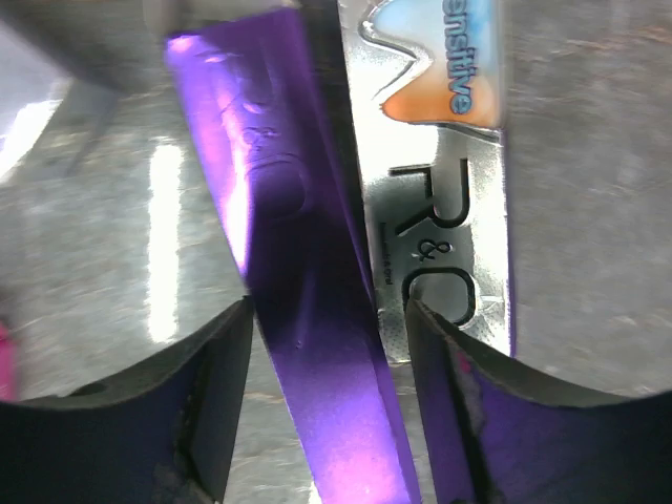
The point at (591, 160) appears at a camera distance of 7.1 inches.
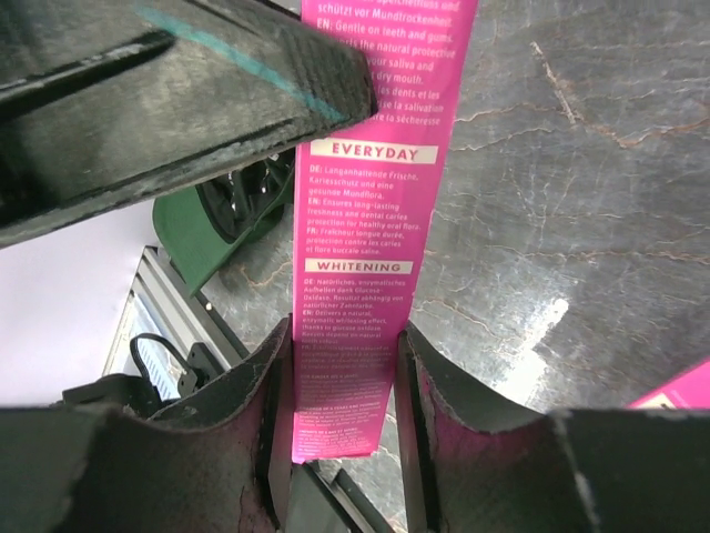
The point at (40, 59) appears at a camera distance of 3.1 inches.
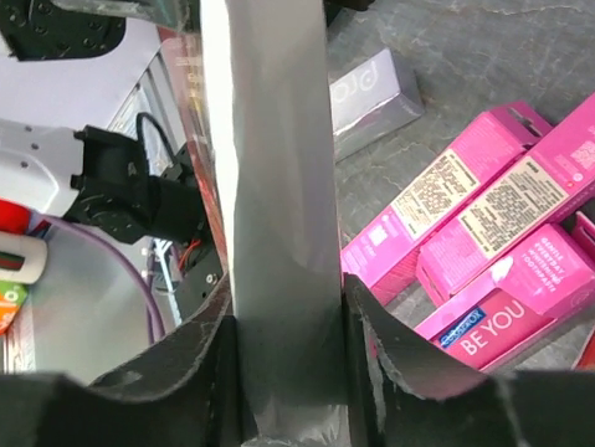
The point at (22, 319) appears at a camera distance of 33.2 inches.
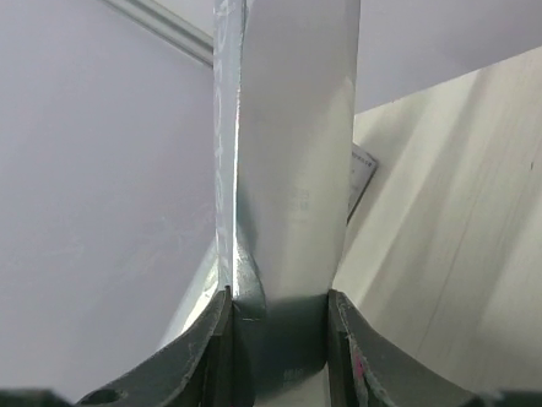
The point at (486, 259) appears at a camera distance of 5.6 inches.
